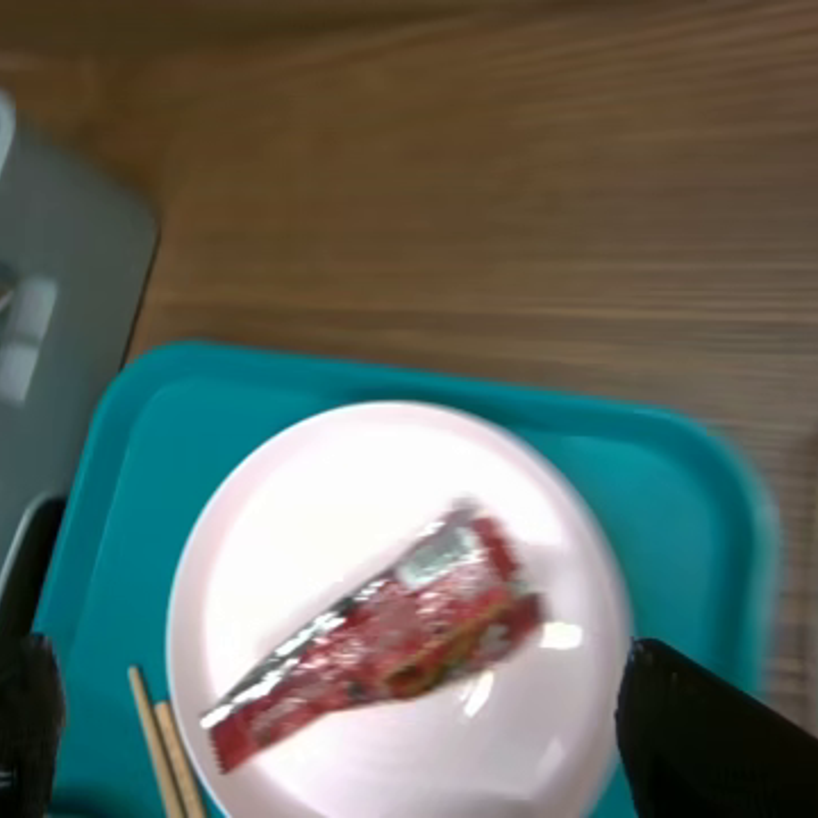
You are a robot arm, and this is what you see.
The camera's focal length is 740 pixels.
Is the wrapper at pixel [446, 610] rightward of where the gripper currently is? yep
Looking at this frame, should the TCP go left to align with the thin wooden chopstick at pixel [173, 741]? yep
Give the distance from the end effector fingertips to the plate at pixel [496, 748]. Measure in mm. 211 millimeters
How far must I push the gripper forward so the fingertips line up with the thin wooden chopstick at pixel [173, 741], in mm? 158 millimeters
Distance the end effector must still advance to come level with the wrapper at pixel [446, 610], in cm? 13.9 centimeters
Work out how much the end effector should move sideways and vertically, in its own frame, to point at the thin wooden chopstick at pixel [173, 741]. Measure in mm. 72 millimeters left, 195 millimeters down
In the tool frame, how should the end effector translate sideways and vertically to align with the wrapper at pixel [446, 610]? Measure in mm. 38 millimeters right, 105 millimeters down
